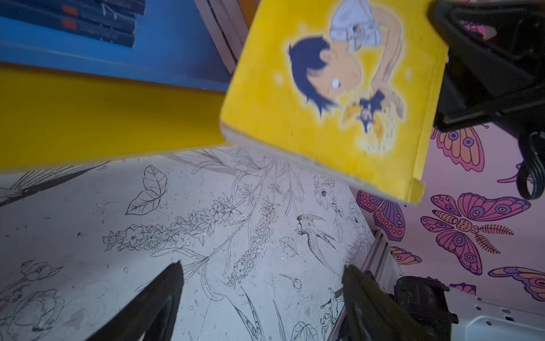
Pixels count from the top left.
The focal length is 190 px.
To grasp the yellow cartoon cover at column 333, row 91, the jaws have to slide right.
The forward distance from the fingertips along the tool axis to the yellow cartoon cover at column 333, row 91 is 66 mm.
On the wrist cam picture, the yellow cartoon cover at column 333, row 91 is away from where the fingers aim, vertically, by 73 mm up.
